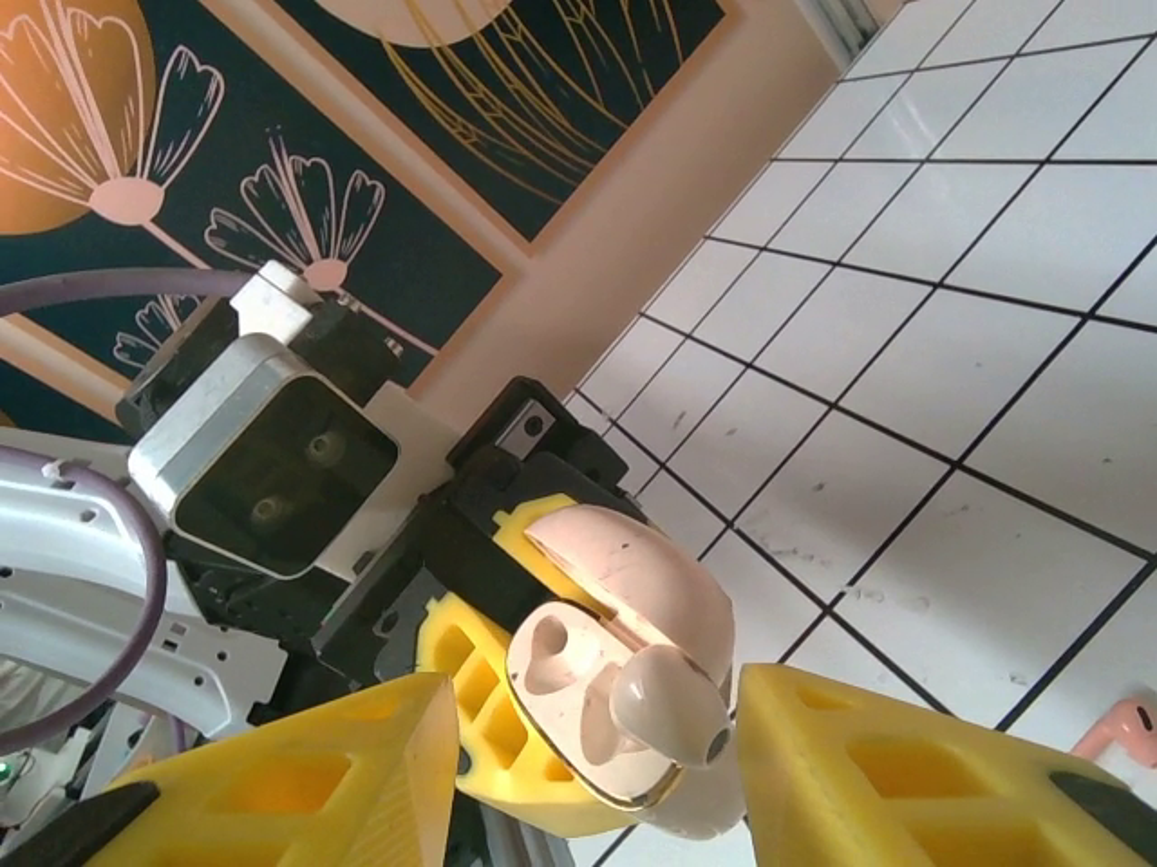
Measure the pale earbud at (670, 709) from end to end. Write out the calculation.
True size ≈ 1.9 cm
Endpoints: (624, 668), (718, 753)
Size in the image = √((718 - 624)² + (753 - 668)²) = 127 px
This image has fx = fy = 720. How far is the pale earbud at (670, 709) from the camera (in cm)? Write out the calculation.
Distance = focal length × true size / size in the image = 720 × 1.9 / 127 = 10.8 cm
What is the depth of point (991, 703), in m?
0.291
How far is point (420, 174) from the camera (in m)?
0.685
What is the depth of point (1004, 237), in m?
0.431
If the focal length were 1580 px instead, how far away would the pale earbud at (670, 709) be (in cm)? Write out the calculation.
Distance = focal length × true size / size in the image = 1580 × 1.9 / 127 = 23.6 cm
